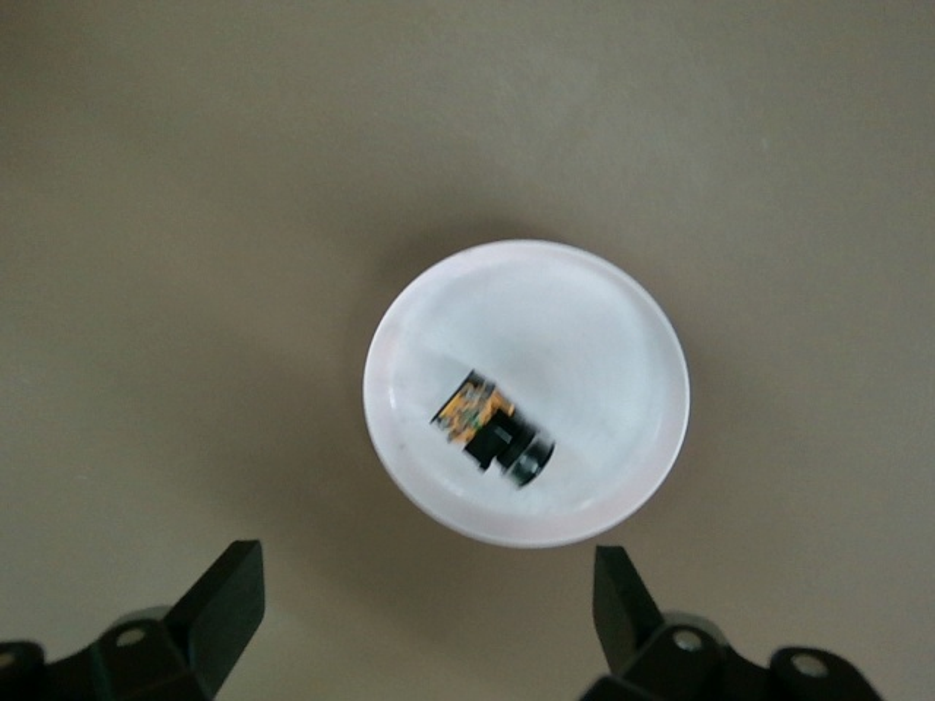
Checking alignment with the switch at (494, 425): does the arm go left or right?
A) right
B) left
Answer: A
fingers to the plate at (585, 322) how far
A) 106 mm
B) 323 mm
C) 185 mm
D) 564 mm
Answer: C
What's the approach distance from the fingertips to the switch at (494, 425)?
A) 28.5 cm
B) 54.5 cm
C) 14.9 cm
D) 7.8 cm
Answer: C
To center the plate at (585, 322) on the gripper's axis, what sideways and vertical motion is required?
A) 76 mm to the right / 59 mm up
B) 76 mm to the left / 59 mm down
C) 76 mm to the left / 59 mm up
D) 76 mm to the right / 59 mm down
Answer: A
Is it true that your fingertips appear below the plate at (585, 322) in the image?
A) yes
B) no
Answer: A
